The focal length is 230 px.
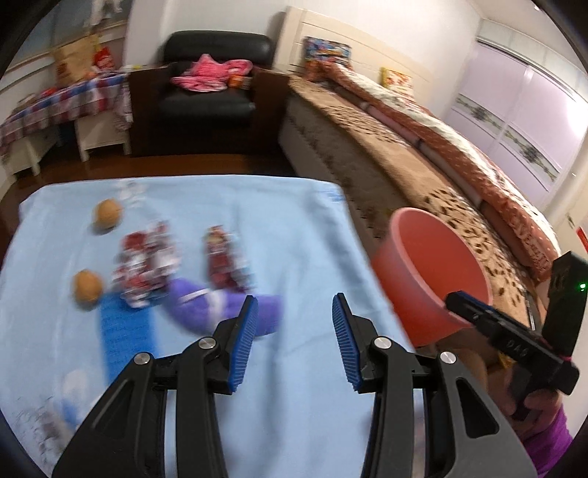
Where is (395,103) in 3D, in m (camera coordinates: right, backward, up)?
(0.445, -0.787, 0.611)

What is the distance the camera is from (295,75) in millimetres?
1402

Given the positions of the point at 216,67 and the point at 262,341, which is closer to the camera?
the point at 262,341

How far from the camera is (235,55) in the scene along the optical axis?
1.127 meters

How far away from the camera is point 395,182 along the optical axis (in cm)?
53.0

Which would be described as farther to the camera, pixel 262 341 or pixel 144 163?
pixel 144 163

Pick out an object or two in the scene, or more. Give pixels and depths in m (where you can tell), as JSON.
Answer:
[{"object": "purple wrapper", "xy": [206, 305], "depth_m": 0.169}, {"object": "black armchair", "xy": [209, 96], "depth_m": 0.981}, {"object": "checked-cloth side table", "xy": [62, 107]}, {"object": "light blue cloth", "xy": [276, 228], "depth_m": 0.277}, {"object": "blue packet", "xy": [124, 327], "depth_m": 0.144}, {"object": "dark red wrapper", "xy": [224, 257], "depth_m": 0.208}]

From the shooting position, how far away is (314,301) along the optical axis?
0.226 m

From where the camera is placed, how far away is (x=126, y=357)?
0.128 m

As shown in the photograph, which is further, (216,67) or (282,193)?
(216,67)

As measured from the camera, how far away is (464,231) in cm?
40.6

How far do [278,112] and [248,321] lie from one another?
1.300 m

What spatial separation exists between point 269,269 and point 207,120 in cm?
113.7

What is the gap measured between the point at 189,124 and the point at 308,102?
0.644 m

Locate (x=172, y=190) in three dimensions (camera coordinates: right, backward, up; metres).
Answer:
(-0.161, -0.262, 0.069)

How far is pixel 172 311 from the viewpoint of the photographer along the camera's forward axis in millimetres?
171

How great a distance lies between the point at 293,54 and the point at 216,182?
1.674m

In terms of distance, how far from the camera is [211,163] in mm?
1161
